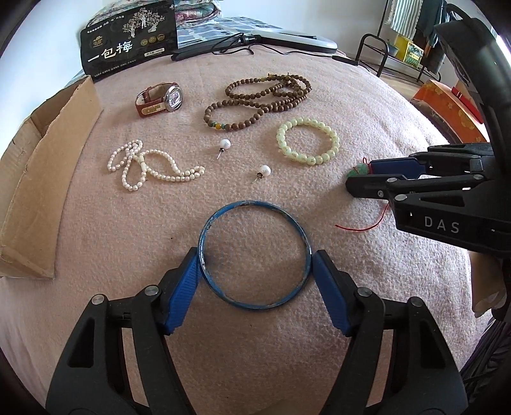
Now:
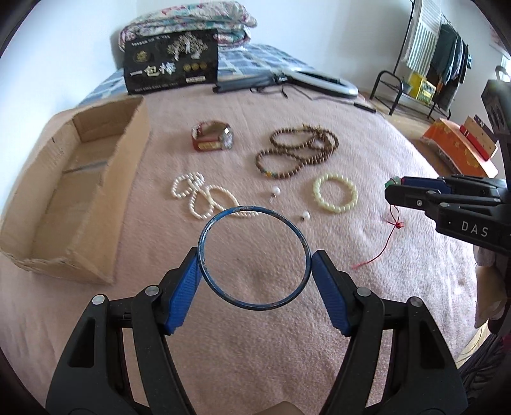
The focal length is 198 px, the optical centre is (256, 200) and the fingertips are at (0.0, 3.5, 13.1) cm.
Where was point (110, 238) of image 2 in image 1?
[43, 226]
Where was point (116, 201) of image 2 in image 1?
[51, 186]
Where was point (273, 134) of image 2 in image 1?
[230, 85]
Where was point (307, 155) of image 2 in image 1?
[270, 101]
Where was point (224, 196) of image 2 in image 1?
[162, 159]
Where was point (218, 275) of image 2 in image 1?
[148, 260]
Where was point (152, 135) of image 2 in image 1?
[102, 113]
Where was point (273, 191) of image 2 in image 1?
[221, 144]
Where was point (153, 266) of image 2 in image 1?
[85, 253]
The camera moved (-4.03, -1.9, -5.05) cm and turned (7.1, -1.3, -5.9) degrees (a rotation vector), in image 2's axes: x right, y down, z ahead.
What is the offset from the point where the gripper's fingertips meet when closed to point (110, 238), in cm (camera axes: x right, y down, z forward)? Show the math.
Same point in image 1: (43, 226)
Lens distortion: too large to triangulate
Depth ~ 13.6 cm
Right of the camera ~ -12.9 cm
Down from the camera ~ 3.3 cm
From the fingertips = (right, down, depth) - fingertips = (-12.9, 3.3, 13.6) - (0.0, 3.5, 13.1) = (-12.9, -0.2, 0.5) cm
Would closing now pinch that exact spot? no
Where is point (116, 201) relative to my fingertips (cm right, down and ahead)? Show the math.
Same point in image 1: (51, 186)
Lens distortion: too large to triangulate
Depth ~ 15.5 cm
Right of the camera ~ -13.4 cm
Down from the camera ~ 0.1 cm
From the fingertips = (right, down, depth) - fingertips = (-13.4, 0.1, 15.5) - (0.0, 3.5, 13.1) = (-13.4, -3.4, 2.4) cm
Would closing now pinch that exact spot? no
